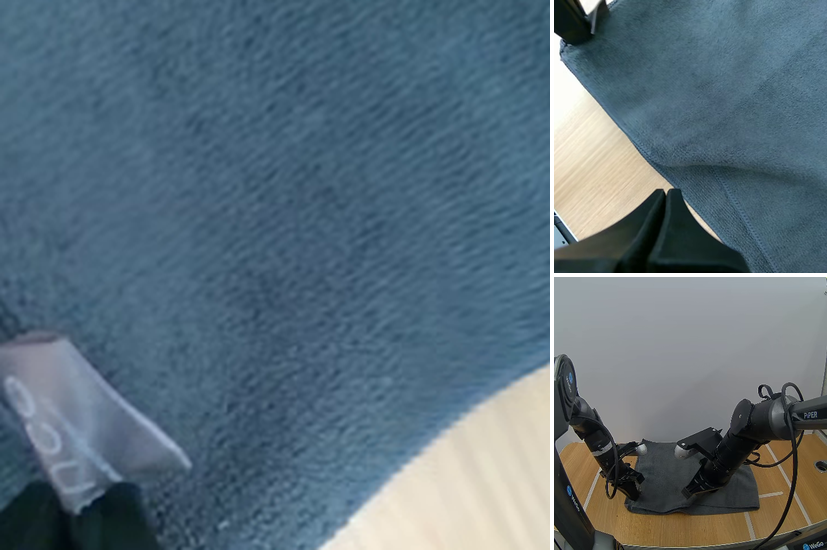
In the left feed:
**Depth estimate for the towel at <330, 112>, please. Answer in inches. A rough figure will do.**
That's 6in.

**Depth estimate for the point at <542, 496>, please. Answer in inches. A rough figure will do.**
That's 8in.

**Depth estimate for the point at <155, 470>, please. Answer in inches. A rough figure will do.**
That's 5in.

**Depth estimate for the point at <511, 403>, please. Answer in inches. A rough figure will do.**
That's 7in.

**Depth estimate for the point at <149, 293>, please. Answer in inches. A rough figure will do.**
That's 5in.

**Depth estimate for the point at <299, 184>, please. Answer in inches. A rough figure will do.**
That's 6in.

